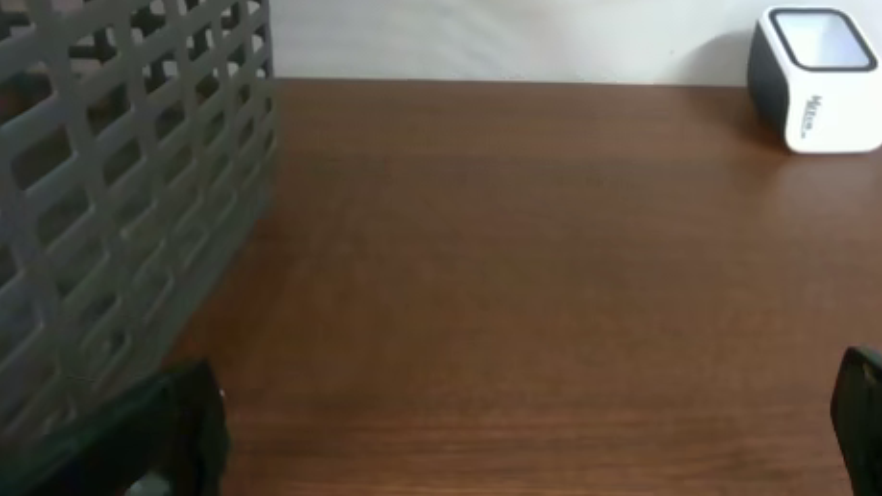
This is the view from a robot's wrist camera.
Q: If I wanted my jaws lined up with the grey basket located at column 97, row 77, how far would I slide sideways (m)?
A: left by 0.155
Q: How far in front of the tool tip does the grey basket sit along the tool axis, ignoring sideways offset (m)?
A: 0.139
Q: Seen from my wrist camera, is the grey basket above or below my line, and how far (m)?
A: up by 0.004
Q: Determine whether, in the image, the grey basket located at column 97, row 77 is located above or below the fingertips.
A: above
